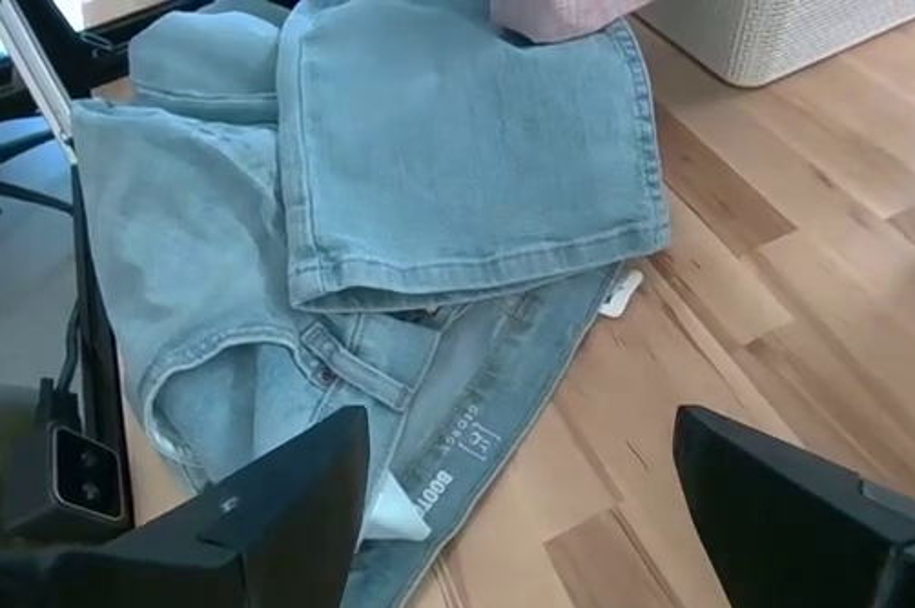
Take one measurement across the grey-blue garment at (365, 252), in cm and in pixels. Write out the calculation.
Actual size ≈ 29.0 cm
Edges: (136, 87), (553, 387)
Size in the image = √((553 - 136)² + (387 - 87)²) = 514 px
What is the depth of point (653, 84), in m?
0.446
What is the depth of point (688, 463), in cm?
10.1
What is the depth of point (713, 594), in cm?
25.1
